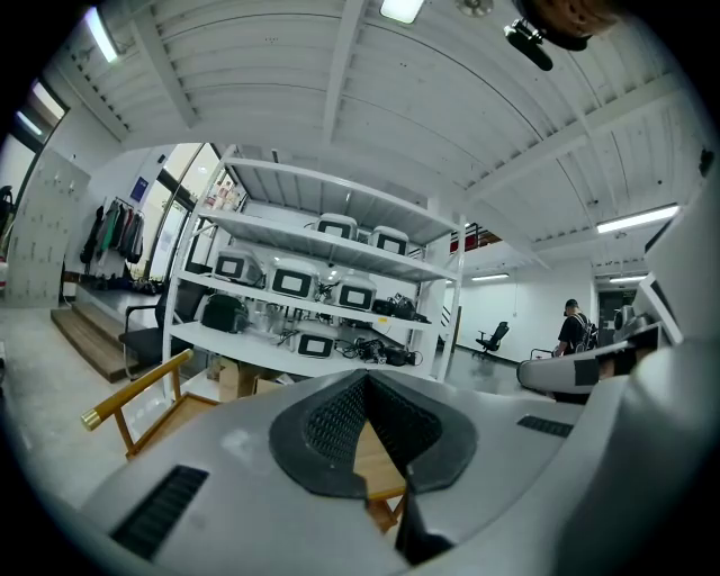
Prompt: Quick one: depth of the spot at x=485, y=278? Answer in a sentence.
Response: It's about 4.59 meters away.

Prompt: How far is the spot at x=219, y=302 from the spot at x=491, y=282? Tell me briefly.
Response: Around 5.94 meters, point to point.

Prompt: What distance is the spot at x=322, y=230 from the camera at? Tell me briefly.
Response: Somewhere near 1.15 meters.

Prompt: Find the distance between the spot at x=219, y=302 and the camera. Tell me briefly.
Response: Close to 1.03 meters.

